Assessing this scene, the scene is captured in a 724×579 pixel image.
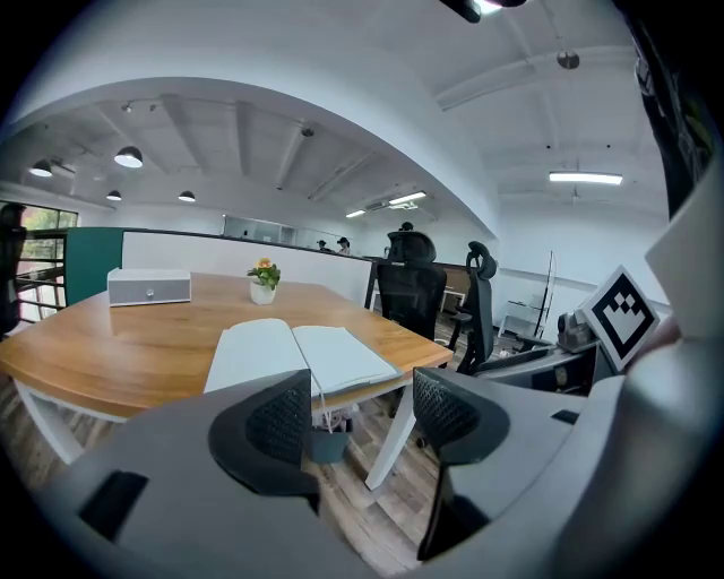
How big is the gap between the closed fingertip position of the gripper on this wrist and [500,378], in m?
0.127

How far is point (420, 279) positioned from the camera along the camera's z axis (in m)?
0.885

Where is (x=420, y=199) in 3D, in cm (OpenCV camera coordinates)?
(162.0, -244.6, 425.5)

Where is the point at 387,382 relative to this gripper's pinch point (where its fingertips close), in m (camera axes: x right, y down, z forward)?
(0.038, 0.115, 0.170)

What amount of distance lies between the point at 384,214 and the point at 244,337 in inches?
233.74

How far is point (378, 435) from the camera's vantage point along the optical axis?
0.832 metres

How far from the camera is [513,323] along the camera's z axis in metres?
2.949

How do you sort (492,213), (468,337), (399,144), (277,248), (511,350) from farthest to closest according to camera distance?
(492,213) → (511,350) → (399,144) → (277,248) → (468,337)

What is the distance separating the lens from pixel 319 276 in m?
1.230

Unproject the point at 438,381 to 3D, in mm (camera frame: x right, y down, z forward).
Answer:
(36, 44, 70)

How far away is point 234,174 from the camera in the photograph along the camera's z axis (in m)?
3.959

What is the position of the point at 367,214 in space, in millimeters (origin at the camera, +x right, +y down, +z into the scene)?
(195, -2524, 5537)

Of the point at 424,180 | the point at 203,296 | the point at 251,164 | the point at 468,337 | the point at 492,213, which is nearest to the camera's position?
the point at 203,296

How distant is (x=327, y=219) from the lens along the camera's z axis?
5594mm

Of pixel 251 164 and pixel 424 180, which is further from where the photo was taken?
pixel 251 164

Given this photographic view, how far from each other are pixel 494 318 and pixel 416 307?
3.813 meters

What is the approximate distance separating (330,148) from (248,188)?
9.972 ft

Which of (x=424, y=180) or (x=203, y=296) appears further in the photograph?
(x=424, y=180)

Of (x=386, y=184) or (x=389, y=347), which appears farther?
(x=386, y=184)

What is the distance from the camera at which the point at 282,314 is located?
475mm

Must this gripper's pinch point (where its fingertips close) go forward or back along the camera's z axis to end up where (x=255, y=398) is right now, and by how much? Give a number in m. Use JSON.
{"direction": "back", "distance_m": 0.060}

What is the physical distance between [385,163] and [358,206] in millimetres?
2204

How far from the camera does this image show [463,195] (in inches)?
86.58

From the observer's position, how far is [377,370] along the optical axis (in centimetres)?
27.7

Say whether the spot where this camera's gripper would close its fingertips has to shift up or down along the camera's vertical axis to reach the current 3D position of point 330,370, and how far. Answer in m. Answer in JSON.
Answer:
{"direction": "down", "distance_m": 0.076}

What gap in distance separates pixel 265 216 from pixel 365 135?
4.804 metres

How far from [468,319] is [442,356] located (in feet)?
2.667
